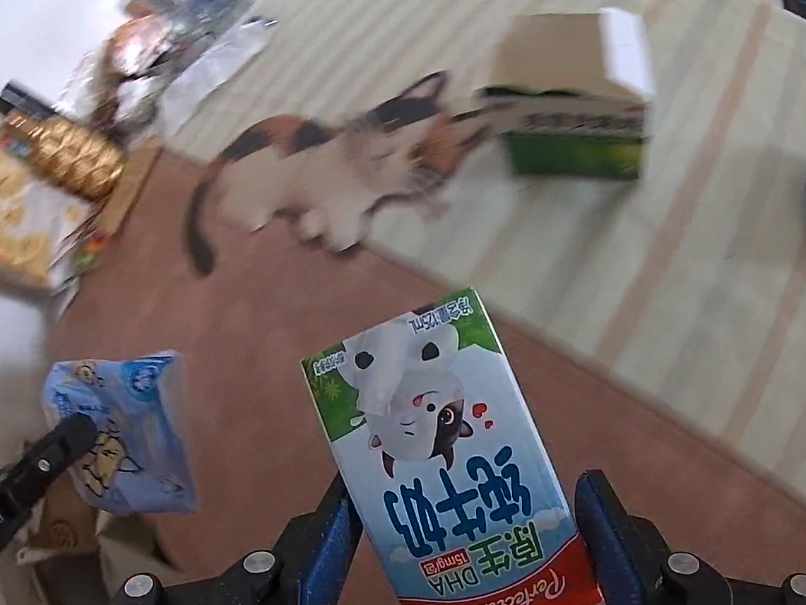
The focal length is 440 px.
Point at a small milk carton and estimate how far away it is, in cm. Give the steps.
Position in the image: (446, 479)
Edge pixels: (361, 517), (541, 442)
Size in the image = √((541 - 361)² + (517 - 442)²) = 195 px
True size ≈ 4.7 cm
Depth = focal length · true size / size in the image = 440 · 4.7 / 195 = 10.6 cm
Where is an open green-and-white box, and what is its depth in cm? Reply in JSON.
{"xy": [580, 104], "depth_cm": 17.8}
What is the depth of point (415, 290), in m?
0.26
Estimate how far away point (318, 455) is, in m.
0.26
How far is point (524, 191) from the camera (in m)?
0.25
